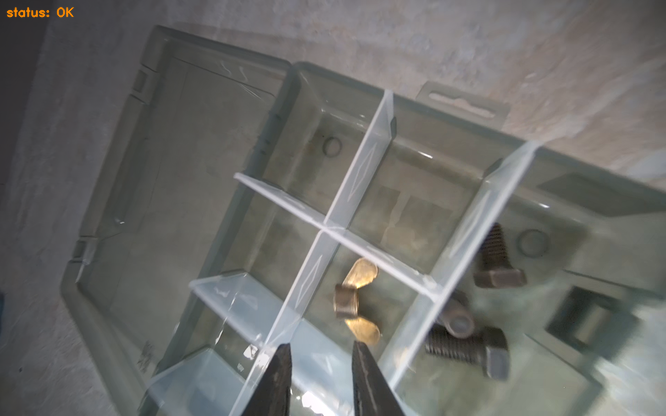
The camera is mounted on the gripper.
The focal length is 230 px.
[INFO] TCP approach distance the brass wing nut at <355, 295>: 6 centimeters.
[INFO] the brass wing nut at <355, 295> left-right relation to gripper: Right.
